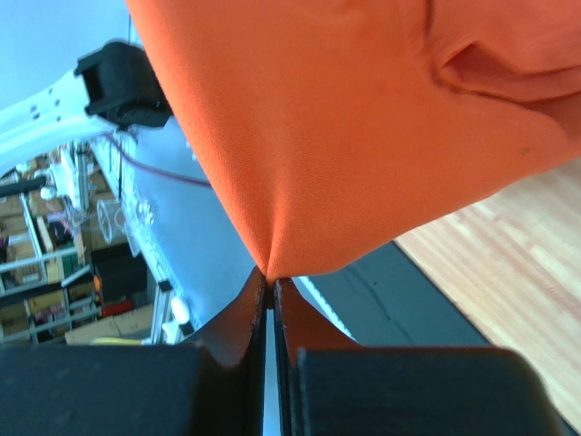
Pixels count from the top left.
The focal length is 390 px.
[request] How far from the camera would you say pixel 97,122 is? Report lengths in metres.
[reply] I'd estimate 0.428 m.
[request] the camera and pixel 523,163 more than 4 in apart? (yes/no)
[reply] yes
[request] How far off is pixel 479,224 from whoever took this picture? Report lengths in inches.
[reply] The camera is 10.6 in from pixel 479,224.
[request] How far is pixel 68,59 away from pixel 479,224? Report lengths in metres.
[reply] I'd say 0.739 m.
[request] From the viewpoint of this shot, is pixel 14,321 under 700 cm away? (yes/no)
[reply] yes
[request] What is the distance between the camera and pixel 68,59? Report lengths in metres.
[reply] Depth: 0.688 m.
